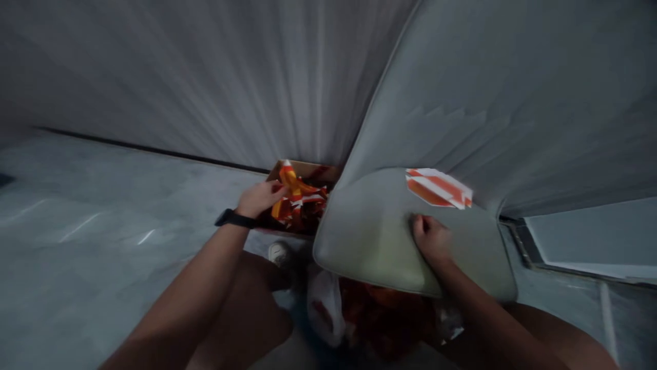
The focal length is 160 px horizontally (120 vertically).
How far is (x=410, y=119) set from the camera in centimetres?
34.9

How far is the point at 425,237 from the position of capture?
14.28 inches

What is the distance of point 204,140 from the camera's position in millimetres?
825

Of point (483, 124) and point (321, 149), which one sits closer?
point (483, 124)

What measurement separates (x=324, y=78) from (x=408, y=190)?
45.7 cm

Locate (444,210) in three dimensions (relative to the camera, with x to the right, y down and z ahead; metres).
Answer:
(0.329, 0.093, 0.447)

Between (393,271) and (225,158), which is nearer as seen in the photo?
(393,271)

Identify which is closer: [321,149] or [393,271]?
[393,271]

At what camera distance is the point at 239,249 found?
11.70 inches

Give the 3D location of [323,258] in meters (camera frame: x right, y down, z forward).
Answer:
(-0.008, 0.220, 0.364)

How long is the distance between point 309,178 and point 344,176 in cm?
40.4

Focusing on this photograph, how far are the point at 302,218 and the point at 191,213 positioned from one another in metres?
0.628

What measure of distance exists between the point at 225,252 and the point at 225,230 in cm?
4.7

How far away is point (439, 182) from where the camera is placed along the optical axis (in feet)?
1.546

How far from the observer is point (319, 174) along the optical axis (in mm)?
793

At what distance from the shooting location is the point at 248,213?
1.050ft

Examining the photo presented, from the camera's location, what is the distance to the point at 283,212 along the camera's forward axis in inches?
26.14

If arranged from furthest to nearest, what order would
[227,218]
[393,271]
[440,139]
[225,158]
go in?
[225,158] → [440,139] → [393,271] → [227,218]

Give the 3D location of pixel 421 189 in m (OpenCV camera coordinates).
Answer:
(0.277, 0.018, 0.466)

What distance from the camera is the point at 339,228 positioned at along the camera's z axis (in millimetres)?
395

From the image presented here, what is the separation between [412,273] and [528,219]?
107.7 centimetres

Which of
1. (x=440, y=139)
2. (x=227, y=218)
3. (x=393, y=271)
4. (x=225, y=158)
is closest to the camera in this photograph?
(x=227, y=218)

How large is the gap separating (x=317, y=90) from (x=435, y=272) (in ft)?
2.114
